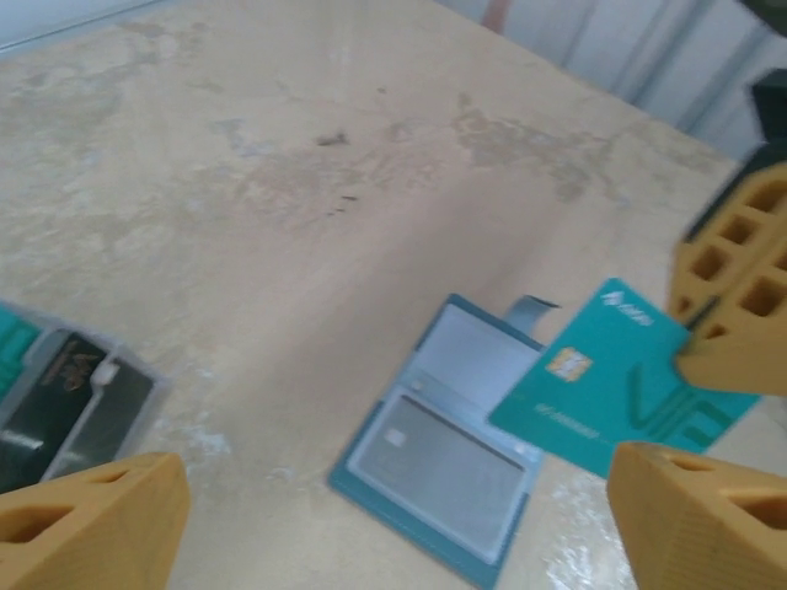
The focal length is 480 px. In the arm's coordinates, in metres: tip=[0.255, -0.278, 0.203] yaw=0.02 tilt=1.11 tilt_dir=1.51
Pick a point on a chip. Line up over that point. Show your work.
Chip: pixel (395, 436)
Going straight down, the gripper lands at: (332, 577)
Gap right in the image ≈ 0.031 m
Gap up in the image ≈ 0.072 m
Image right, in the arm's axes = (cos(yaw), sin(yaw)) = (cos(0.02), sin(0.02)) = (1.000, 0.020)
Image up, in the arm's axes = (-sin(yaw), cos(yaw)) = (-0.020, 1.000)
Move = gap right · image right + gap up · image up = 0.031 · (1.000, 0.020) + 0.072 · (-0.020, 1.000) = (0.030, 0.073) m
Target = tip + move = (0.255, -0.278) + (0.030, 0.073) = (0.285, -0.205) m
Distance to move = √(0.030² + 0.073²) = 0.079 m
Already lined up (within 0.02 m)? 0.079 ≥ 0.02, so no
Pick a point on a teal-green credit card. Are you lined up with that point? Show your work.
Teal-green credit card: pixel (603, 387)
Going straight down, the gripper lands at: (332, 577)
Gap right in the image ≈ 0.067 m
Gap up in the image ≈ 0.033 m
Image right, in the arm's axes = (cos(yaw), sin(yaw)) = (cos(0.02), sin(0.02)) = (1.000, 0.020)
Image up, in the arm's axes = (-sin(yaw), cos(yaw)) = (-0.020, 1.000)
Move = gap right · image right + gap up · image up = 0.067 · (1.000, 0.020) + 0.033 · (-0.020, 1.000) = (0.066, 0.034) m
Target = tip + move = (0.255, -0.278) + (0.066, 0.034) = (0.321, -0.244) m
Distance to move = √(0.066² + 0.034²) = 0.074 m
Lined up (within 0.02 m)? 0.074 ≥ 0.02, so no
